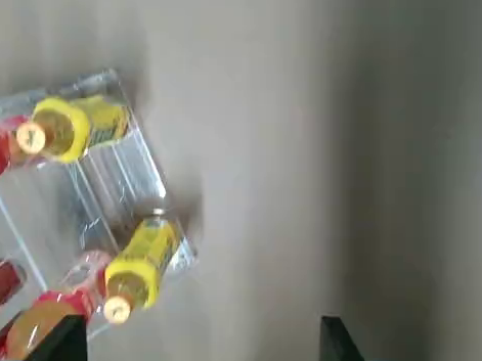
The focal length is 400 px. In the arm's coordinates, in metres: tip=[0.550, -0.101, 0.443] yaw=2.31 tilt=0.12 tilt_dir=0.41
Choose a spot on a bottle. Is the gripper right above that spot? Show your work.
Bottle: at (62, 129)
Spot straight below the gripper: (238, 156)
Gap right in the image ≈ -0.173 m
Gap up in the image ≈ 0.055 m
Image right, in the arm's axes = (cos(yaw), sin(yaw)) = (cos(2.31), sin(2.31)) = (-0.674, 0.739)
Image up, in the arm's axes = (-sin(yaw), cos(yaw)) = (-0.739, -0.674)
Move = gap right × image right + gap up × image up = -0.173 × (-0.674, 0.739) + 0.055 × (-0.739, -0.674) = (0.076, -0.165) m
Target = tip + move = (0.550, -0.101) + (0.076, -0.165) = (0.626, -0.266) m
Length of the move = √(0.076² + (-0.165)²) = 0.182 m
Lined up (within 0.02 m)? 0.182 ≥ 0.02, so no
